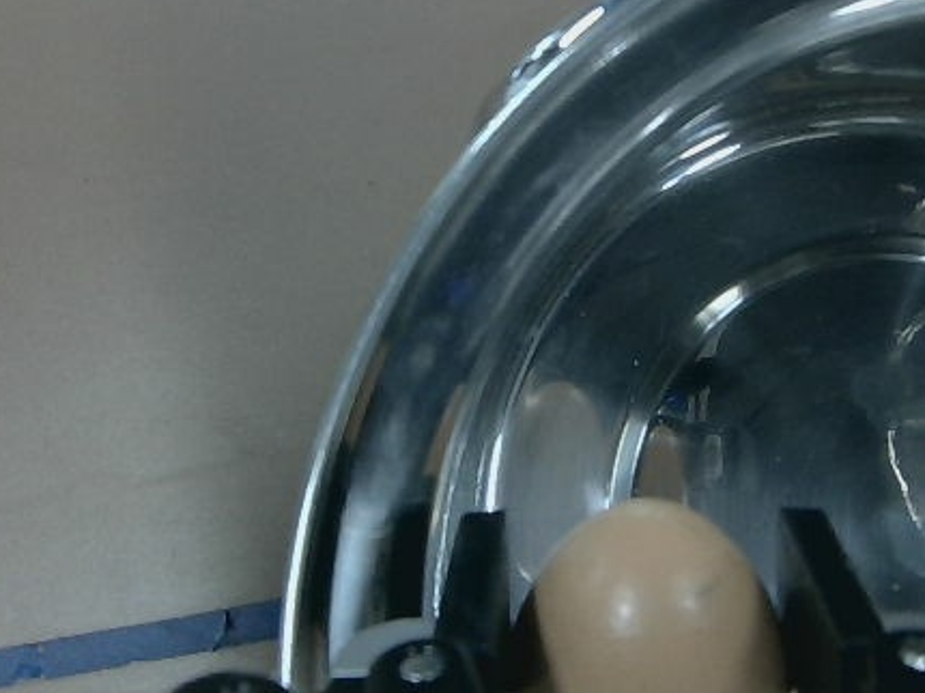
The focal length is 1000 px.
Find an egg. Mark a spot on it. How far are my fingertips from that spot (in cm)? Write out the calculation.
Where the fingertips would meet: at (640, 573), depth ~ 16.0 cm
Egg: at (655, 623), depth ~ 13.3 cm
Ahead = object depth - fingertip depth = 13.3 - 16.0 = -2.7 cm
Right of the fingertips ~ 0.0 cm
Down from the fingertips ~ -0.3 cm
Total distance = sqrt(ahead**2 + right**2 + down**2) = sqrt((-2.7)**2 + 0.0**2 + (-0.3)**2) = 2.7 cm
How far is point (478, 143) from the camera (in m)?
0.155
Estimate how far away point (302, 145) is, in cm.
27.7
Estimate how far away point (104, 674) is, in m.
0.265
